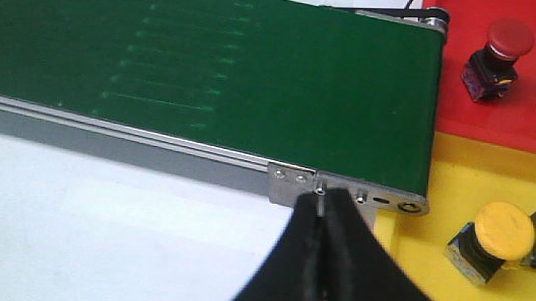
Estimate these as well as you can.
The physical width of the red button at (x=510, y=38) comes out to 3.6 cm.
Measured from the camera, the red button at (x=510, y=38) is 40.6 cm away.
